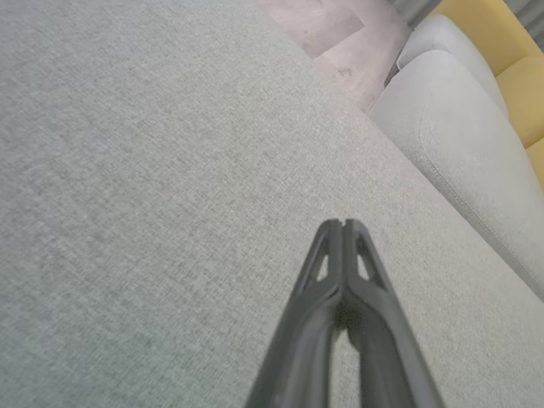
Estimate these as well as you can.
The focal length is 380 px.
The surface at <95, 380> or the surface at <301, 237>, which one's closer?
The surface at <95, 380>
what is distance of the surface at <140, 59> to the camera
20.9 cm
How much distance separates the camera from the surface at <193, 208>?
17.5 cm
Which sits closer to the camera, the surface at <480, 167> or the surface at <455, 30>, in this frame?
The surface at <480, 167>
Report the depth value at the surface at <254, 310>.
16.4 cm
